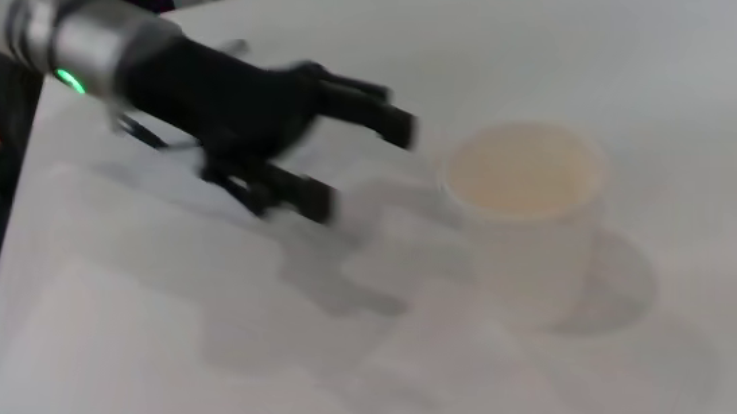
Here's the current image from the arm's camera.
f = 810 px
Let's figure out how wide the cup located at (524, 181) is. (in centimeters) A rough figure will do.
7 cm

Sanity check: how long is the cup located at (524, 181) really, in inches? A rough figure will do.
4 in

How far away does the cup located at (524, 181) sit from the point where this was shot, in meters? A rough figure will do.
0.42 m

